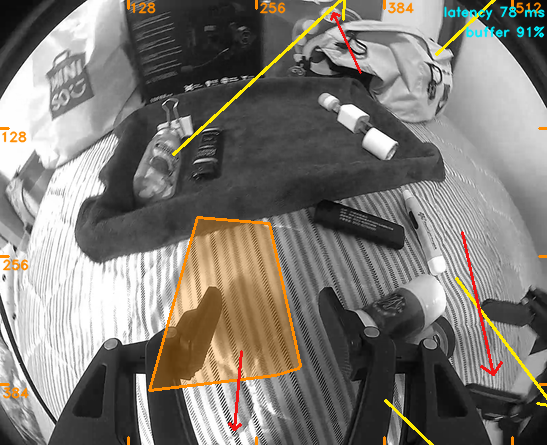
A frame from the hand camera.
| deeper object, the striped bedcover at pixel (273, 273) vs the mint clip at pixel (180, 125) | mint clip |
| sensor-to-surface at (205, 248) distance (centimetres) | 15.4 |
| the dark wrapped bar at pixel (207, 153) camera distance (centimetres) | 18.5 |
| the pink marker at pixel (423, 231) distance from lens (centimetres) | 15.1 |
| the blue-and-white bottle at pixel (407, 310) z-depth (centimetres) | 9.7 |
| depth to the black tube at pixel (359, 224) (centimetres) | 15.3 |
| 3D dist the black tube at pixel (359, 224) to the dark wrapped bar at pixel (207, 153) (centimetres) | 15.1 |
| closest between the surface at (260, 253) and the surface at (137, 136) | surface at (260, 253) |
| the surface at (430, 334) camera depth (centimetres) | 9.7 |
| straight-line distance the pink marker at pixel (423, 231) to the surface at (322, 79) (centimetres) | 26.0 |
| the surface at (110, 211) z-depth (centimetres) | 13.0 |
